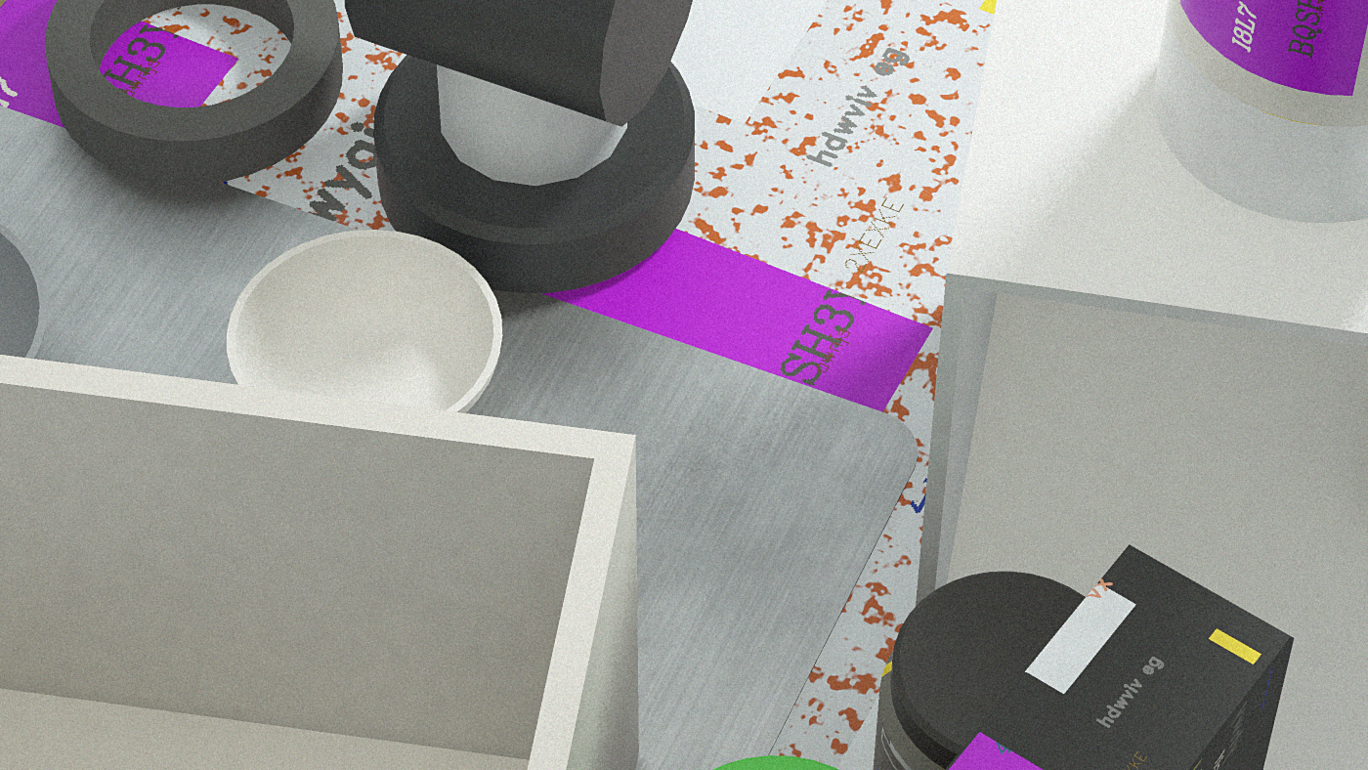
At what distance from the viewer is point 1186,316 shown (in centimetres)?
101.9

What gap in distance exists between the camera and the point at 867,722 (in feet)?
3.982

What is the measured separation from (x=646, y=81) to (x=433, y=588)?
23.4 cm

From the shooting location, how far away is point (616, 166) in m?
1.317

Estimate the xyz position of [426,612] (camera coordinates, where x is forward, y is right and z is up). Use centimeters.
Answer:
(114.1, -8.0, -7.0)

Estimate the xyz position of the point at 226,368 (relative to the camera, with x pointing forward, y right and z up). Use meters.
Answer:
(1.304, -0.162, 0.006)

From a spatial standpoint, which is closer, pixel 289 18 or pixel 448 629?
pixel 448 629

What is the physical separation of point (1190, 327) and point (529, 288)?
0.775 feet

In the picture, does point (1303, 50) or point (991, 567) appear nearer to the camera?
point (1303, 50)

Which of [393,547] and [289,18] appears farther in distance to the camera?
[289,18]

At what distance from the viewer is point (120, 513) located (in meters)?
1.125

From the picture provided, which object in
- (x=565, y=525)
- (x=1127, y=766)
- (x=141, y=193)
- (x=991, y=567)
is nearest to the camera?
(x=1127, y=766)

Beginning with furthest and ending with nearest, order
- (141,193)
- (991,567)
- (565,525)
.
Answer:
(141,193) → (991,567) → (565,525)

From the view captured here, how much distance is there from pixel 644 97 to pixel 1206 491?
0.237m

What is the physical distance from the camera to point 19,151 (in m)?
1.367

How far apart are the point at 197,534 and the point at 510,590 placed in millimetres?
97

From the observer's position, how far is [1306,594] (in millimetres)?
1240

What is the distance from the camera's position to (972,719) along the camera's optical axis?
1.079m

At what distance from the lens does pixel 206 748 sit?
1.201 m

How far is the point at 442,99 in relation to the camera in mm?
1309

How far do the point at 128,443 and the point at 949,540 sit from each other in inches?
10.88

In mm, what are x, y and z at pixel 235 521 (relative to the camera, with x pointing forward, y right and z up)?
(1119, -136, -41)

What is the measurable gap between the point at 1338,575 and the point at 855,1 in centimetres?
31.5
